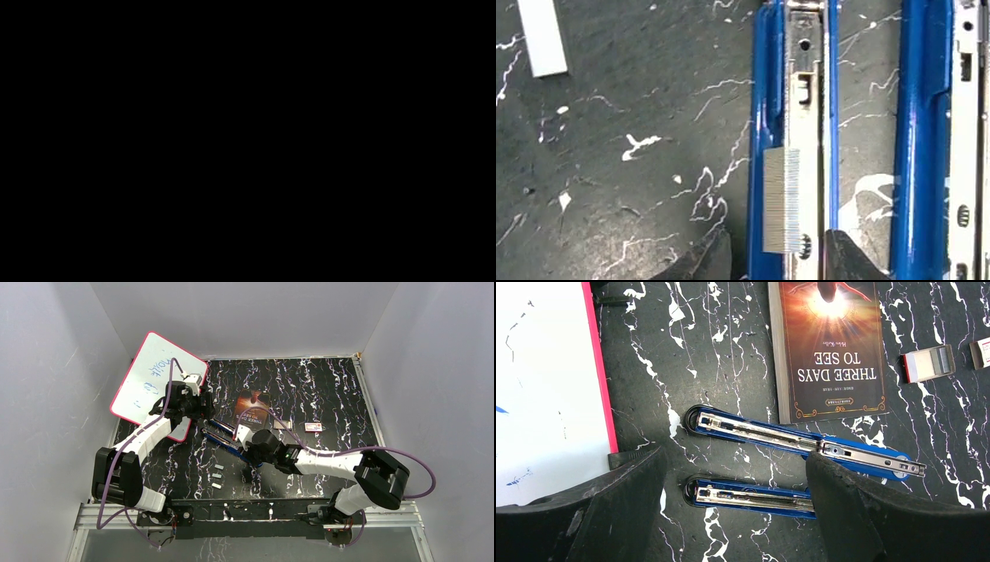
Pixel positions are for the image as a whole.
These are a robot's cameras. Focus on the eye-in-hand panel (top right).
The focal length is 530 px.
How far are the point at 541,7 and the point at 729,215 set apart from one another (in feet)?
0.340

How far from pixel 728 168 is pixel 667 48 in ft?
0.174

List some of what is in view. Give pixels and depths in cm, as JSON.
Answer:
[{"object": "short staple strip", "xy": [782, 199], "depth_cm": 17.8}]

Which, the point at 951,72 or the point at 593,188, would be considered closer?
the point at 951,72

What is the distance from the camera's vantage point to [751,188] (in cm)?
20.2

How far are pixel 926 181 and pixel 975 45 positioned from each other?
0.178ft

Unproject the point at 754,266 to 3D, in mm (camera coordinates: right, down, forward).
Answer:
(4, 48, 197)

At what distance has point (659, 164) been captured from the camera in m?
0.208

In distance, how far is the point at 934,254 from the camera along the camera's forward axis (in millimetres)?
188

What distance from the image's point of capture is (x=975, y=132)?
186mm

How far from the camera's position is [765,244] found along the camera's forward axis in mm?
181

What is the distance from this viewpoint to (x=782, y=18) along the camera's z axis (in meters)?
0.186

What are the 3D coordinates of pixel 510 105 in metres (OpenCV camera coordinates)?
(-0.086, -0.012, 0.209)

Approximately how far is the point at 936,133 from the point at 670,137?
0.103 meters

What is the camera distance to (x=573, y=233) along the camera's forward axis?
0.204 metres

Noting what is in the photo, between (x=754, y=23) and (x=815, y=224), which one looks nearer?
(x=815, y=224)

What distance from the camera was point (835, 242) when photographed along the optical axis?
126mm
